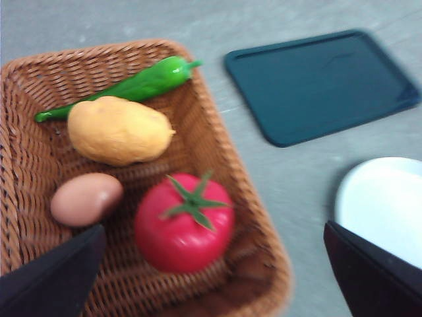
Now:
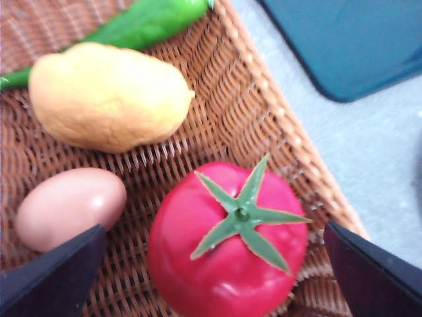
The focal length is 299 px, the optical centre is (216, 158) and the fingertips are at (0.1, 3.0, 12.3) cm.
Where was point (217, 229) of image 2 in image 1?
[177, 207]
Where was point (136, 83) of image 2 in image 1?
[137, 122]
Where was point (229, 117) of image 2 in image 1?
[198, 149]
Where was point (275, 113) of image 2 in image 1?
[224, 147]
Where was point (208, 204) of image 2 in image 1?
[174, 195]
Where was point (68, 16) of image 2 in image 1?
[95, 76]
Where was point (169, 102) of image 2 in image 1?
[156, 136]
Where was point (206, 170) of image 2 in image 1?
[176, 177]
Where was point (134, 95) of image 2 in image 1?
[135, 129]
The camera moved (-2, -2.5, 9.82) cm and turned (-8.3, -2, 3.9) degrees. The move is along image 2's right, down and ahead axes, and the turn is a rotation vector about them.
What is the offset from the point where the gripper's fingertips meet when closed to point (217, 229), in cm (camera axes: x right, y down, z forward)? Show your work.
In image 1: (177, 207)
Lens distortion: small
With the camera's turn undone = (177, 207) rotated by (8.3, 2, -3.9) degrees = (190, 165)
Shift in y = 165 - 229 = -64 px
Pixels from centre = 165 - 158 = 7 px
Depth = (focal length * move down - pixels from centre * move ahead) / shift = (299 * (-2.5) - 7 * 9.82) / (-64) = (-747.5 - 68.74) / (-64) = -816.24 / (-64) = 12.8 cm
Right of the camera = (x - centre x) * depth / focal length = (217 - 216) * 12.8 / 299 = 0.0 cm
Down from the camera = (y - centre y) * depth / focal length = (229 - 158) * 12.8 / 299 = 3.0 cm
From the fingertips = (right, down, depth) - fingertips = (0.0, 3.0, 12.8) - (0.1, 3.0, 12.3) = (-0.1, 0.0, 0.5) cm
Between the fingers? yes
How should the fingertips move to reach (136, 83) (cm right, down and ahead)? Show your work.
In image 1: (137, 122)
Lens distortion: small
With the camera's turn undone = (137, 122) rotated by (8.3, 2, -3.9) degrees = (142, 83)
Shift in x = 142 - 136 = 6 px, too small to triangulate
Estimated depth: about 17.2 cm
Right of the camera = (x - centre x) * depth / focal length = (136 - 216) * 17.2 / 299 = -4.6 cm
Down from the camera = (y - centre y) * depth / focal length = (83 - 158) * 17.2 / 299 = -4.3 cm
From the fingertips = (right, down, depth) - fingertips = (-4.6, -4.3, 17.2) - (0.1, 3.0, 12.3) = (-4.7, -7.3, 4.9) cm
Between the fingers? no
